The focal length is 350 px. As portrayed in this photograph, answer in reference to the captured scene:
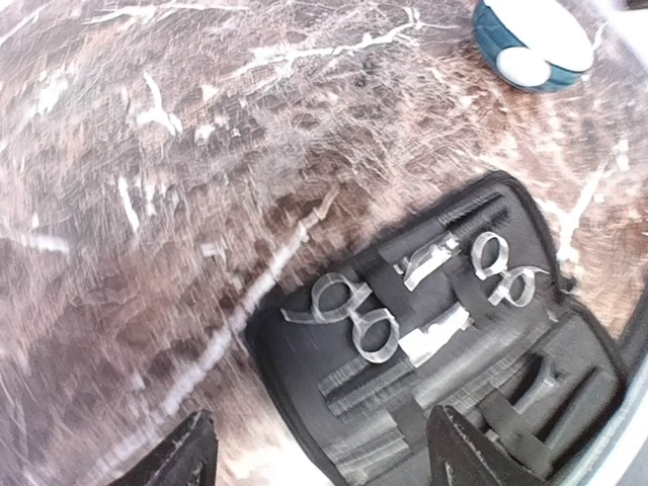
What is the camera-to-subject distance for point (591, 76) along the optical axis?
28.1cm

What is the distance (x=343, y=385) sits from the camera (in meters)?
0.187

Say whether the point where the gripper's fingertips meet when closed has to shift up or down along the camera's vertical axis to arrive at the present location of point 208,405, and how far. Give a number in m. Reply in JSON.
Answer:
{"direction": "down", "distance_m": 0.042}

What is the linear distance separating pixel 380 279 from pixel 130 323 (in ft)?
0.506

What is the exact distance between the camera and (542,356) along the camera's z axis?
0.629 feet

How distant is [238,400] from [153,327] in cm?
6.7

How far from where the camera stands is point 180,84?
228mm

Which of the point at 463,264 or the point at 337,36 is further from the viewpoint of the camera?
the point at 337,36

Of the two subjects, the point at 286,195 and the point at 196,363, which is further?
the point at 286,195

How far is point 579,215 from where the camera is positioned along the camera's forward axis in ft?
0.774

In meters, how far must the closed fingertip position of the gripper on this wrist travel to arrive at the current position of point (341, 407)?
0.100

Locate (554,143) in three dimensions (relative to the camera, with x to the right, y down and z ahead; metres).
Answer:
(0.212, -0.089, 0.249)

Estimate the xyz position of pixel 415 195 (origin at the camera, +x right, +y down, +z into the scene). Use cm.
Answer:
(6.7, -3.2, 22.4)

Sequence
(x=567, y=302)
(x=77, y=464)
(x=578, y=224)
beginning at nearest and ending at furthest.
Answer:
(x=77, y=464) → (x=567, y=302) → (x=578, y=224)

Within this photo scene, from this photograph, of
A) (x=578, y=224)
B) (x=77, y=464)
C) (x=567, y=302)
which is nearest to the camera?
(x=77, y=464)

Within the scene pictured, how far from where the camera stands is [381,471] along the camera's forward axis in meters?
0.176

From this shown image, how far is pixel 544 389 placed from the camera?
6.93 inches

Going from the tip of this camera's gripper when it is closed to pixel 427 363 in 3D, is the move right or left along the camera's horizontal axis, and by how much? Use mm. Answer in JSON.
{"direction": "right", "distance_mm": 66}

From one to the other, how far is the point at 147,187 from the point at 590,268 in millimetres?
346

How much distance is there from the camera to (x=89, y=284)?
0.193 m

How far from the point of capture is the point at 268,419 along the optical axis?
0.186m

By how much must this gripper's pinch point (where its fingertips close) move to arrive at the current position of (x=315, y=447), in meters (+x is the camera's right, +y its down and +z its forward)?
(-0.002, 0.064, 0.086)

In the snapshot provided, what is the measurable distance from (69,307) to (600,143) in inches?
18.86

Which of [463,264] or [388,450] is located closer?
[388,450]

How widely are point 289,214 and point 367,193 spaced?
0.170 feet

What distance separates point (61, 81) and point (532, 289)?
411mm

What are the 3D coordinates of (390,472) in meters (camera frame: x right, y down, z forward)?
(0.045, 0.137, 0.175)
